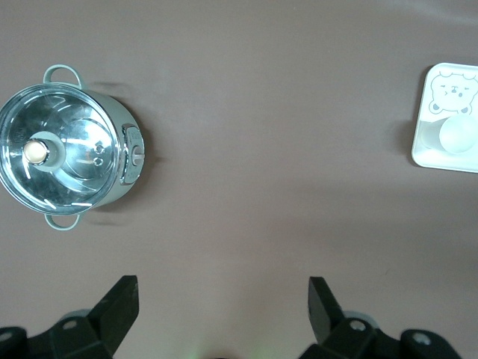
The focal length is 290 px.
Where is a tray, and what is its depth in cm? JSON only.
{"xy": [426, 149], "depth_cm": 62.7}
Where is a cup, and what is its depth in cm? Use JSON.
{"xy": [455, 135], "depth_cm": 54.6}
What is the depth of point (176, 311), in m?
0.710
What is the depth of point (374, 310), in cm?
69.4
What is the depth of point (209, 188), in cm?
66.6
